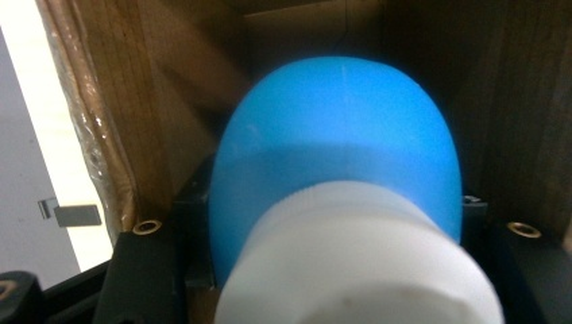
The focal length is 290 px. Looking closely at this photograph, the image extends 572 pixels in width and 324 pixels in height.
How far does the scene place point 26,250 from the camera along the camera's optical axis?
3.676 ft

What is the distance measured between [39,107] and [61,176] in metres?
0.061

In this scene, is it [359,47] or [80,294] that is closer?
[80,294]

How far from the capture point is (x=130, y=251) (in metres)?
0.074

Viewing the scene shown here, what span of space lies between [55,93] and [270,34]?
0.610ft

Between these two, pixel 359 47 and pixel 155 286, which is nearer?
pixel 155 286

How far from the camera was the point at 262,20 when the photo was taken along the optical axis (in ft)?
0.652

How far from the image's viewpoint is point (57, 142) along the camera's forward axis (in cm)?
25.2

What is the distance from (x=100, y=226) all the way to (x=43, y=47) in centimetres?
15.6

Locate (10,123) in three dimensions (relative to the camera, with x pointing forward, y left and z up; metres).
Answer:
(0.987, 0.937, 0.132)

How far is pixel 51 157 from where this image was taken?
0.257 metres

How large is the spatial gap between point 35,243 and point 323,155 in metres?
1.450

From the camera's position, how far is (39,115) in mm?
246

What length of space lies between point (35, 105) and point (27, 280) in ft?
0.797

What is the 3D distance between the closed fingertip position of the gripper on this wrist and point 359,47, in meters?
0.129

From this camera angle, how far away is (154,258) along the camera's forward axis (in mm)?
72

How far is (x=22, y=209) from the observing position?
42.28 inches

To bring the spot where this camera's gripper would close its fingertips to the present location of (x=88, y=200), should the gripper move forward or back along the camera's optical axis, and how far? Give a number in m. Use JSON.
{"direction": "forward", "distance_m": 0.151}

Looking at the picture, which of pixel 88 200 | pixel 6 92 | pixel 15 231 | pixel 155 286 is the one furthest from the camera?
pixel 15 231

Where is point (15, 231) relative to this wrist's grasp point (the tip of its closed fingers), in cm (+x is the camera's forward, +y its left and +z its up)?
(98.8, 103.5, -25.5)

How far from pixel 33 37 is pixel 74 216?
0.154 metres

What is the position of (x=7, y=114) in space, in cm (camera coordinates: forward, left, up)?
(98.0, 93.9, 16.3)

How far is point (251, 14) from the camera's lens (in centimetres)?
19.8

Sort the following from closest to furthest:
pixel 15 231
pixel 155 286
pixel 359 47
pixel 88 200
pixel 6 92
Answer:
pixel 155 286
pixel 359 47
pixel 88 200
pixel 6 92
pixel 15 231

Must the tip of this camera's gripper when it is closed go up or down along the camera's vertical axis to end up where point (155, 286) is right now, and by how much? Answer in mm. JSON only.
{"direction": "down", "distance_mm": 20}

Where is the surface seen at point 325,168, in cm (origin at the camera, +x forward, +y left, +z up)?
(7.3, -1.0, -0.1)

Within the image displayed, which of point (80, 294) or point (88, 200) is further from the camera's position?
point (88, 200)
